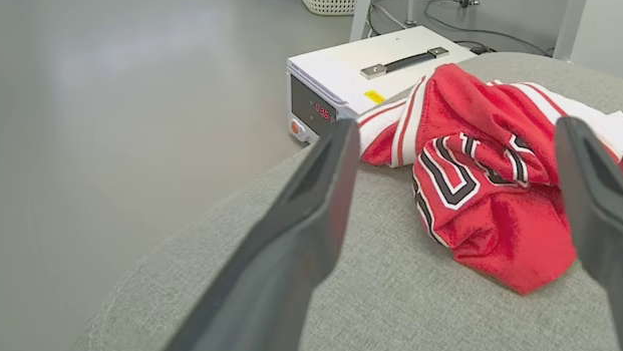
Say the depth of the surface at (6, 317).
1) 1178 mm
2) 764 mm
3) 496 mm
2
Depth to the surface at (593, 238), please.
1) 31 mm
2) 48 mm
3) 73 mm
3
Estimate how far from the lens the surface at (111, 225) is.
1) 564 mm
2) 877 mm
2
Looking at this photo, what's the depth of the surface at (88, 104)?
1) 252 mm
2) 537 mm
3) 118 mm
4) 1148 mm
4
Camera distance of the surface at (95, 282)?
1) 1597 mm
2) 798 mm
2
